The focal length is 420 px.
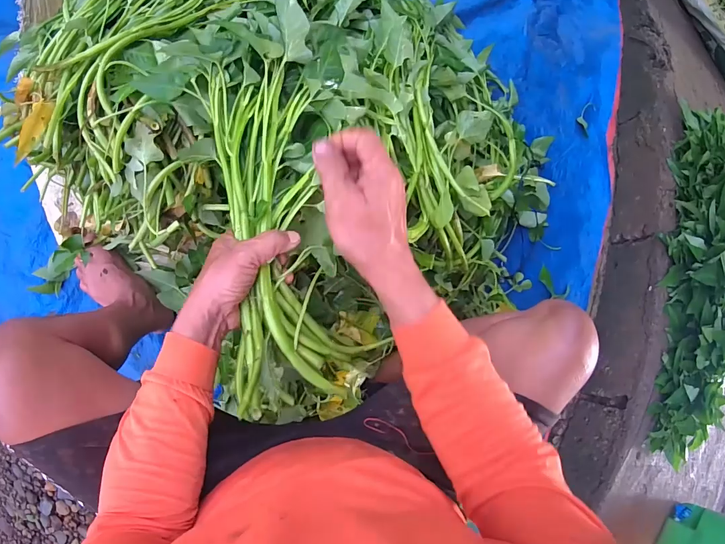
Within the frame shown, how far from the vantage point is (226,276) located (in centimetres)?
40.3

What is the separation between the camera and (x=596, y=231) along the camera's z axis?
0.996 meters

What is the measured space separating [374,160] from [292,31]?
21.0 cm

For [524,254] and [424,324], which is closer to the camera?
[424,324]

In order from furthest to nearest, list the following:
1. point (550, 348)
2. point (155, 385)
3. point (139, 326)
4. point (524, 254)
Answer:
point (524, 254), point (139, 326), point (550, 348), point (155, 385)

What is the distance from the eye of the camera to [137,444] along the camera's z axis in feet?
1.019

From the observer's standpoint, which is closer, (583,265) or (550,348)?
(550,348)

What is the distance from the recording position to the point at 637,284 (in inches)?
31.98

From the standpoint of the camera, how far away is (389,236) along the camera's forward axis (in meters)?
0.359

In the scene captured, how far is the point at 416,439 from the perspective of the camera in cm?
46.5

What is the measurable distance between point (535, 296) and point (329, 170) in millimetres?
733

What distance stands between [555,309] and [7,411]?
1.940ft

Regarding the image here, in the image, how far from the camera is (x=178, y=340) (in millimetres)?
374

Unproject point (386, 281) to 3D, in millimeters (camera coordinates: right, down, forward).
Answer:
(21, 8, 370)

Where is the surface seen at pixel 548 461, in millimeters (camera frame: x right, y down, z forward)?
(177, 168, 324)

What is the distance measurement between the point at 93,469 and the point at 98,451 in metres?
0.020

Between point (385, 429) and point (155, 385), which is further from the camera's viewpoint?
point (385, 429)

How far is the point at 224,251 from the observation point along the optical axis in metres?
0.419

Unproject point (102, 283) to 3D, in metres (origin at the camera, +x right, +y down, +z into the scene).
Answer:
(-0.467, 0.014, 0.641)

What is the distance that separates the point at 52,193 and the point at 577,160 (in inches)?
49.47

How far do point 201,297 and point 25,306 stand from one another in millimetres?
546

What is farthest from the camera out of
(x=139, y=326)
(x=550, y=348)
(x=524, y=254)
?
(x=524, y=254)

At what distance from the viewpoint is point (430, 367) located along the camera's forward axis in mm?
366
